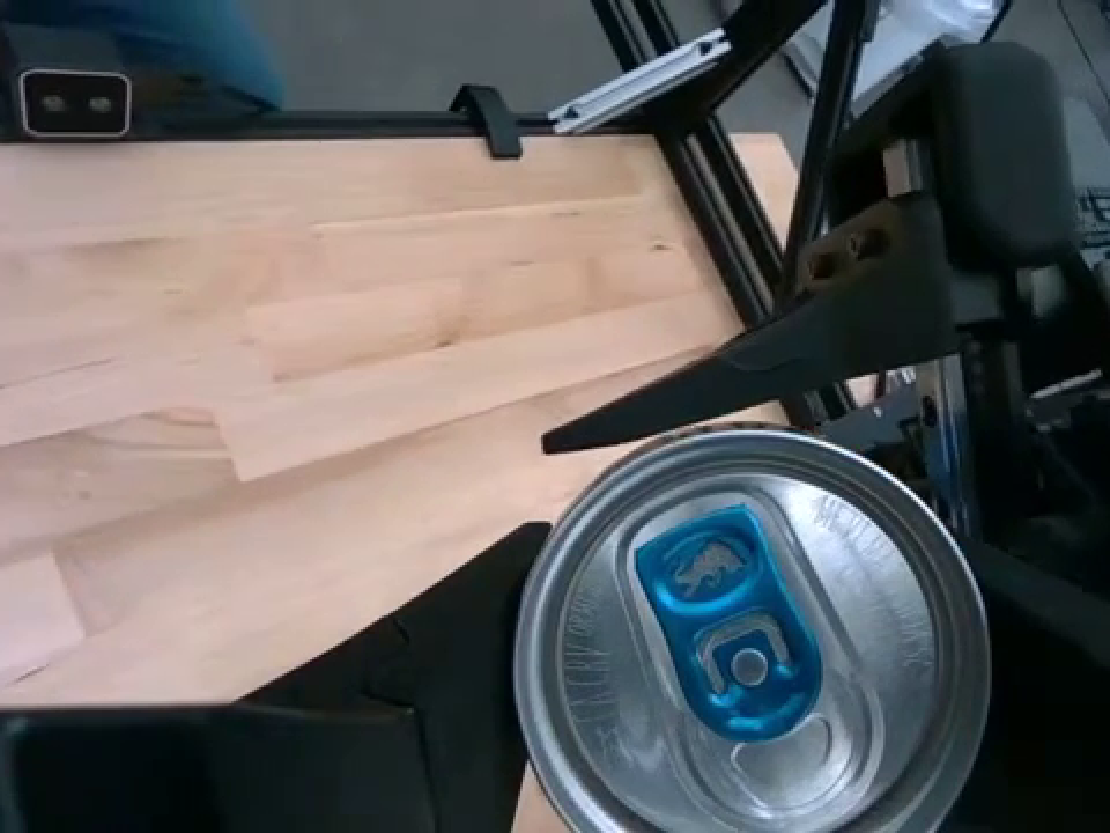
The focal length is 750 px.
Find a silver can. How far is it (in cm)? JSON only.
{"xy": [755, 632], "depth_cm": 7.9}
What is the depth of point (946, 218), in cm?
12.9
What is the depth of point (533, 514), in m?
0.47
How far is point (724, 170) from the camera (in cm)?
68.6
